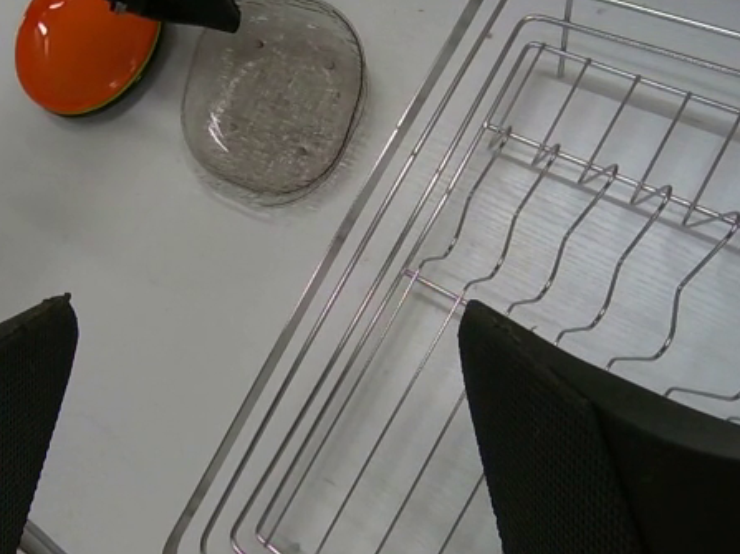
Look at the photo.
TCP approach offset of the dish rack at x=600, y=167 (mm): 212
the dish rack sideways distance from gripper (mm): 197 to the right
